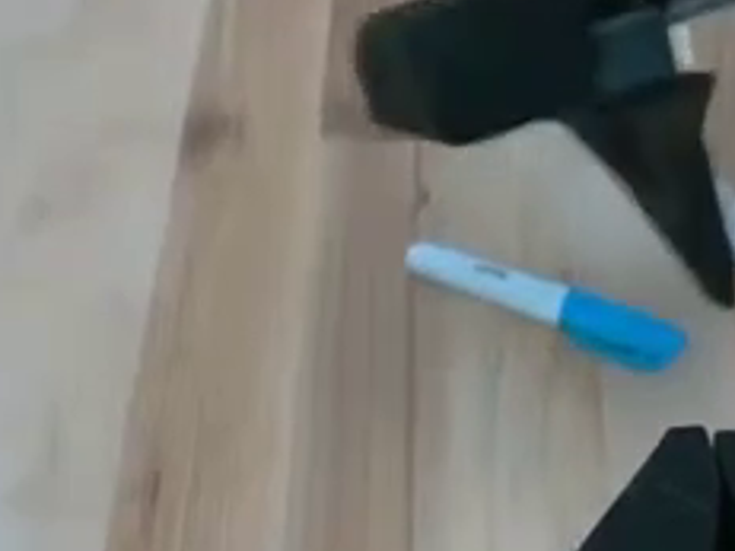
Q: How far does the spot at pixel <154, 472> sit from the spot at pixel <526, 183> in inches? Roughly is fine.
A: 6 in.
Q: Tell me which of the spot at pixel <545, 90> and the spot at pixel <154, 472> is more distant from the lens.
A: The spot at pixel <154, 472>.
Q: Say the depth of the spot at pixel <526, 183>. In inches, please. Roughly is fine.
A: 13 in.
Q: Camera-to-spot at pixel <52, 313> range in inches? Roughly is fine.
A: 13 in.
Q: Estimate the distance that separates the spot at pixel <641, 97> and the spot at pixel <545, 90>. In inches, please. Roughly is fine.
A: 1 in.
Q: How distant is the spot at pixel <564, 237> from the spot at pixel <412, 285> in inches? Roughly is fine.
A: 2 in.
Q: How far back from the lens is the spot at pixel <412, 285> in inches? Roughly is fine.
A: 13 in.
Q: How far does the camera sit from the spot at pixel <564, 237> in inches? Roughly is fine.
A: 13 in.
